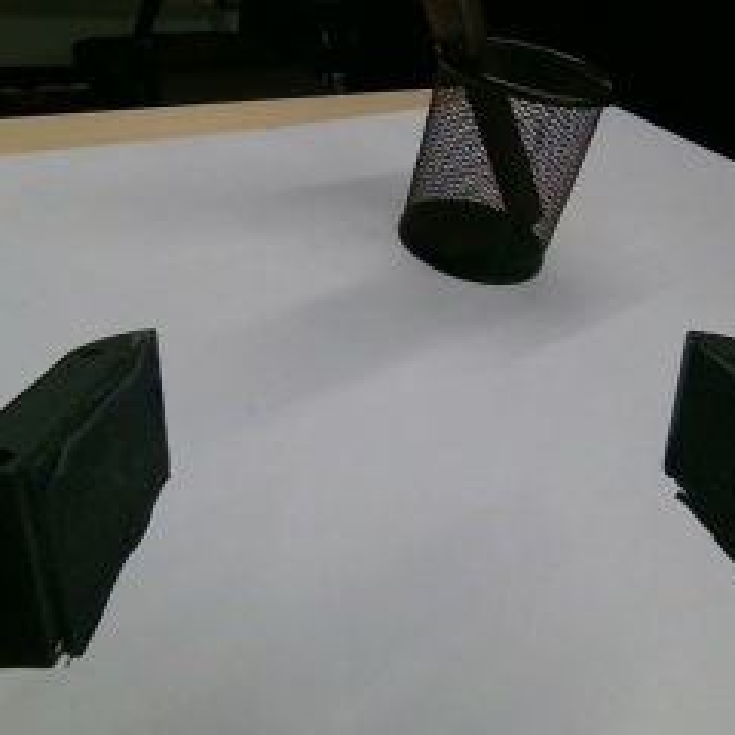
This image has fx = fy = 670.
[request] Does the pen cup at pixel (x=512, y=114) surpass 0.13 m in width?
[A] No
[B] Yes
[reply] [A]
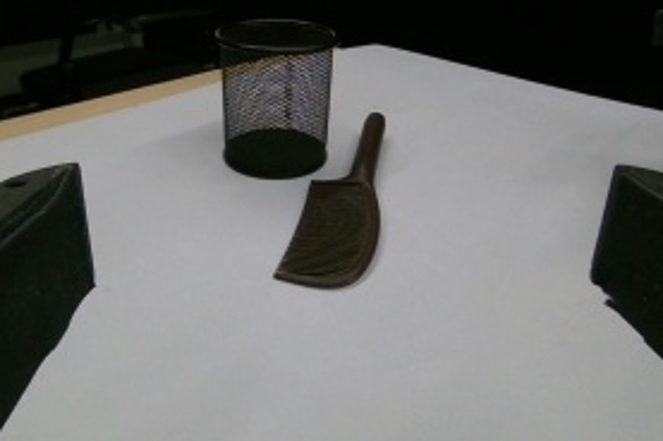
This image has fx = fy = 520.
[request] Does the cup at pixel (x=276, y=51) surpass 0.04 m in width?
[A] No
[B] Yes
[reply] [B]
